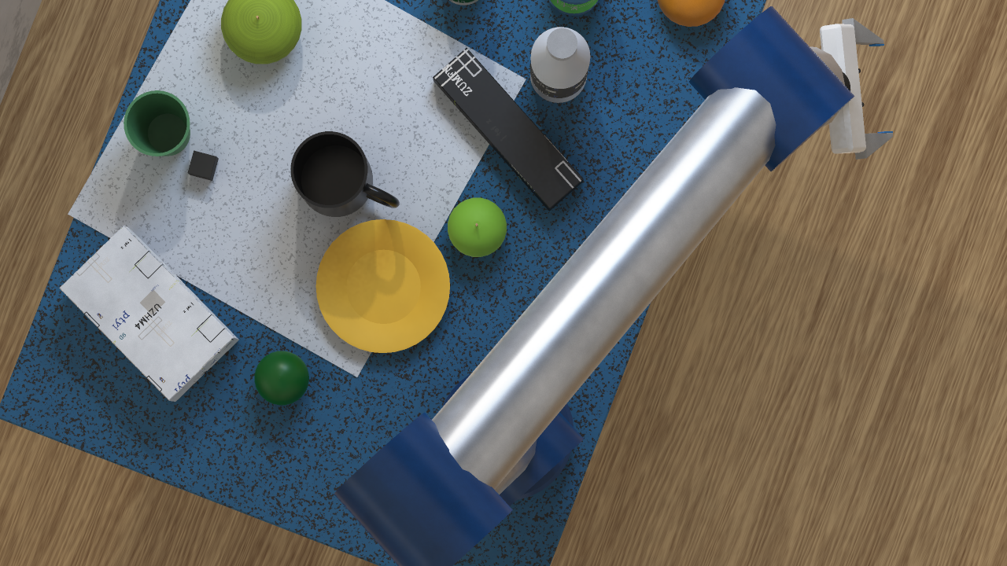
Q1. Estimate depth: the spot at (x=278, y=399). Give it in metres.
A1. 2.94

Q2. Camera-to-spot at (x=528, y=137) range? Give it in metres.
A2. 2.96

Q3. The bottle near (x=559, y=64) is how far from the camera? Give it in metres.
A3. 2.81

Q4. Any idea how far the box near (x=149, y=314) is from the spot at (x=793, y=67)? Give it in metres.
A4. 0.73

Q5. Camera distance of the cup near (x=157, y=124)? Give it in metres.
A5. 2.99

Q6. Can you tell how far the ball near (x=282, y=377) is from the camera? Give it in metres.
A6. 2.93

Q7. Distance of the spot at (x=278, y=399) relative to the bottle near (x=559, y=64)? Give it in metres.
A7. 0.46

